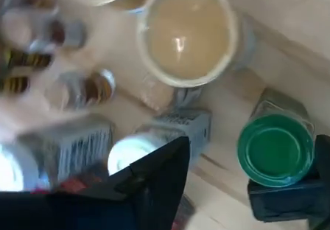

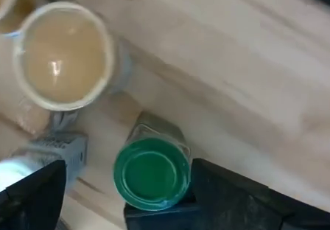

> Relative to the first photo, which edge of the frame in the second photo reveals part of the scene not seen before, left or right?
right
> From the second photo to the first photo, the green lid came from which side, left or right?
left
